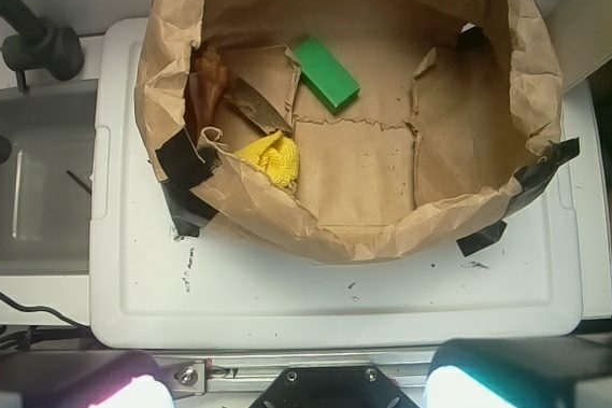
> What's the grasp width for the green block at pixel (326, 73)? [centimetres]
3 cm
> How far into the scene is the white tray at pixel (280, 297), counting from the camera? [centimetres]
29 cm
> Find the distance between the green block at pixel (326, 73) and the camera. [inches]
12 in
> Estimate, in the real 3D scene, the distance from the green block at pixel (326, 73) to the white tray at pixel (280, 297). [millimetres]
193 mm
